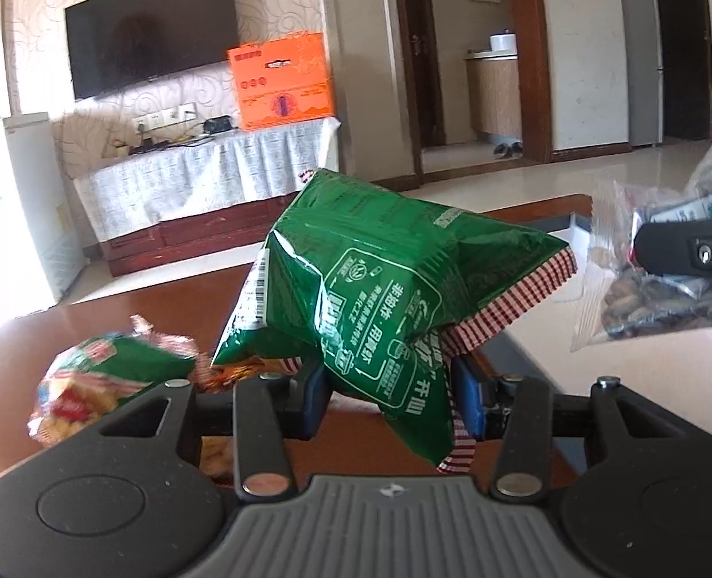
- point (565, 112) / point (526, 36) distance (centimeters): 60.9
- the smaller red-and-green snack packet located at (91, 385) distance from lens (centimeters): 22.1
- depth to point (496, 387) (centimeters): 10.7
- camera depth of the green snack bag located at (384, 288) (centimeters): 11.4
- sensor-to-point (412, 134) distance (centimeters): 233.7
- depth reading for point (565, 112) (centimeters): 254.7
- point (341, 133) distance from viewpoint (centimeters): 223.0
- the smaller red-and-green snack packet located at (91, 385) to the green snack bag located at (384, 288) straight line (centimeters): 21.0
